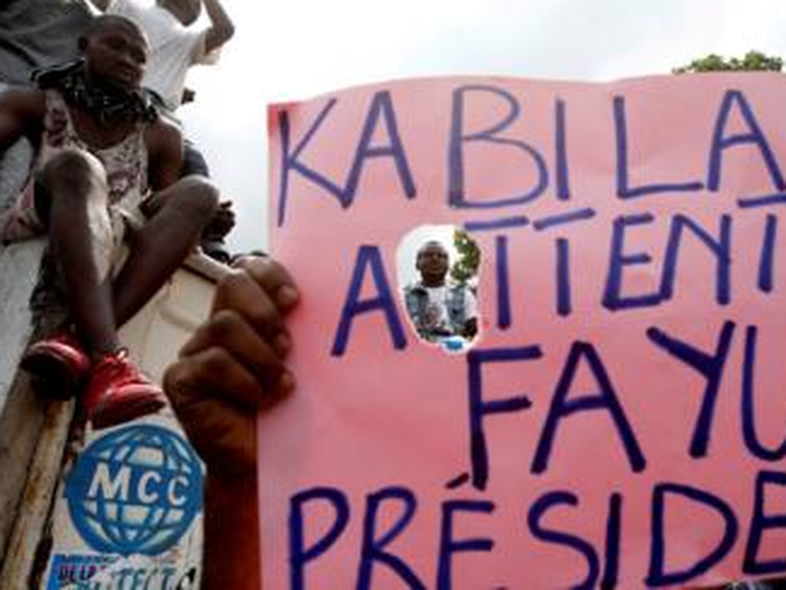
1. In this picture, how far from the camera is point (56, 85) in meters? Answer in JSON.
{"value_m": 3.36}
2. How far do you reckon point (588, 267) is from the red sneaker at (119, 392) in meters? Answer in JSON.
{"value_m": 1.33}
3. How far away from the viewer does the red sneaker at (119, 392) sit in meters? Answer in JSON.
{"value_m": 2.42}
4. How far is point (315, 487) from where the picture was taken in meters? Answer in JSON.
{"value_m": 1.60}
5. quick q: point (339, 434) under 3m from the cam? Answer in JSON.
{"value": true}
